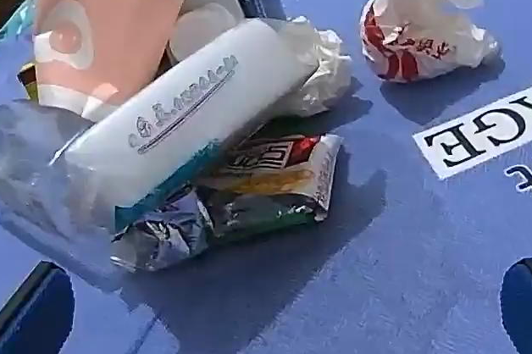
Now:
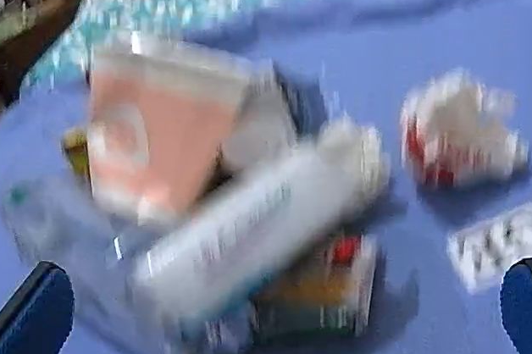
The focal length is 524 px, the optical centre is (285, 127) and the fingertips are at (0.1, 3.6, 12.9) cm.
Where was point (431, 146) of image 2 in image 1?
[391, 36]
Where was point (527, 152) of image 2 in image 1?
[496, 47]
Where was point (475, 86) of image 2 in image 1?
out of view
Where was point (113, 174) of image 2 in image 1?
[59, 77]
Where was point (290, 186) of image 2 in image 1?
[236, 57]
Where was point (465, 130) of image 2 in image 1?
[428, 22]
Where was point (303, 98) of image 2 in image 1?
out of view
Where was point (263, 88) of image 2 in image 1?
out of view
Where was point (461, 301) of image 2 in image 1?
[431, 192]
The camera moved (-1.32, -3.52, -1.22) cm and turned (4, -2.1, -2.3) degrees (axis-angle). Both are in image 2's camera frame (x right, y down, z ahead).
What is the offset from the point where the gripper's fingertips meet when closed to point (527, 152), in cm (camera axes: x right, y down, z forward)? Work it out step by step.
Same point in image 1: (496, 47)
Lens distortion: too large to triangulate
Estimated depth: about 29.9 cm
Right of the camera: about 14.9 cm
Down from the camera: about 1.6 cm
From the fingertips = (right, down, depth) - fingertips = (14.9, 1.6, 29.9) - (0.1, 3.6, 12.9) = (14.8, -2.0, 17.0) cm
Is that point where the fingertips would close? no
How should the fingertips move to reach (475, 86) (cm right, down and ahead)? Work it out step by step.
Same point in image 1: out of view, so can't triangulate
Estimated depth: about 26.6 cm
Right of the camera: about 10.1 cm
Down from the camera: about -2.2 cm
From the fingertips = (right, down, depth) - fingertips = (10.1, -2.2, 26.6) - (0.1, 3.6, 12.9) = (10.0, -5.8, 13.7) cm
Is that point where the fingertips would close? no
